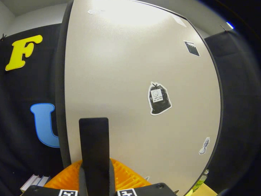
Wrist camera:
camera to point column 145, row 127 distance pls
Approximately 6.6 in
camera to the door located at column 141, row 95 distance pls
Approximately 6.7 in
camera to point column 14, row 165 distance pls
Approximately 13.0 in
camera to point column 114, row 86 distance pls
Approximately 6.4 in
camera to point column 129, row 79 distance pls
Approximately 6.7 in
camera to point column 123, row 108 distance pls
Approximately 6.3 in
